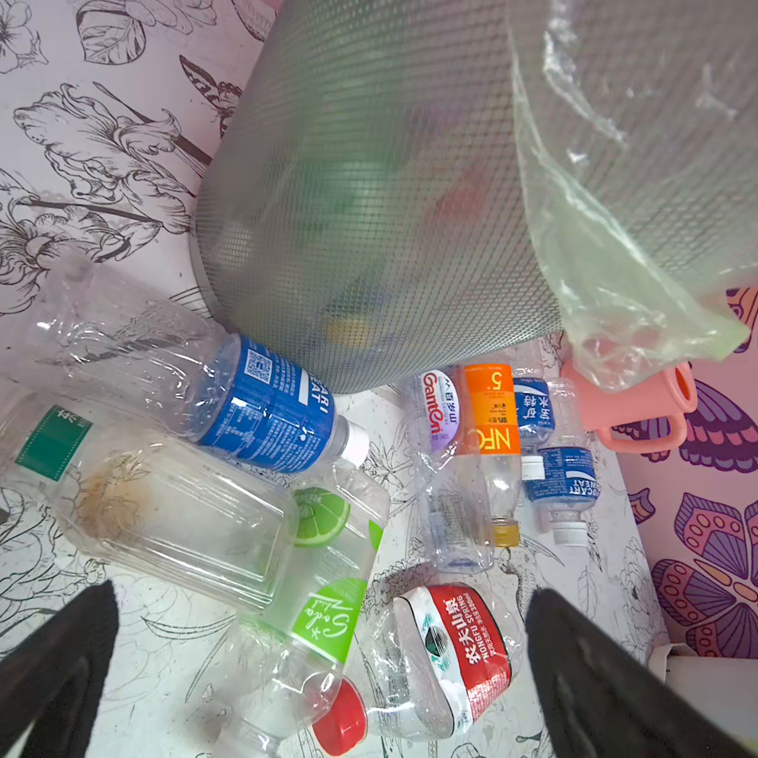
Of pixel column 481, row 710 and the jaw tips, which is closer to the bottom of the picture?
pixel column 481, row 710
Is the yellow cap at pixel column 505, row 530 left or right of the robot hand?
right
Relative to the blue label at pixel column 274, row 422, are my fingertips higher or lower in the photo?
lower
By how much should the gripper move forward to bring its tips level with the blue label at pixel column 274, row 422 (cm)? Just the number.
13.9
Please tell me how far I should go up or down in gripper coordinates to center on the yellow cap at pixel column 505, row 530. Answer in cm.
18.9 down
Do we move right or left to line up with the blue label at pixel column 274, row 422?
left
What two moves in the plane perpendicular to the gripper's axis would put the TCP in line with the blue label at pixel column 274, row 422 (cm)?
2.8 to the left, then 4.4 down
